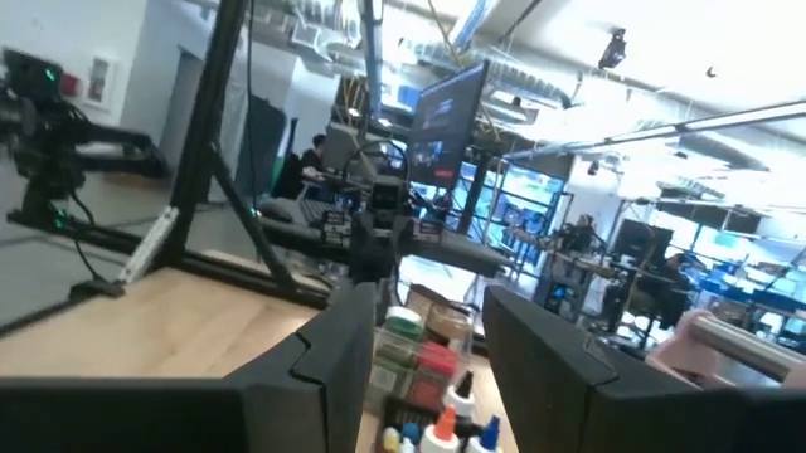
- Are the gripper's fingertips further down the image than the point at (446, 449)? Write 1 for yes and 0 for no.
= 0
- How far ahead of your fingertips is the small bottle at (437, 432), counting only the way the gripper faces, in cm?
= 14.1
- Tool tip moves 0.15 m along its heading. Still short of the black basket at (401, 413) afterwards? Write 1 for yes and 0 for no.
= 1
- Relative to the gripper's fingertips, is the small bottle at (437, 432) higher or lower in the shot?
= lower
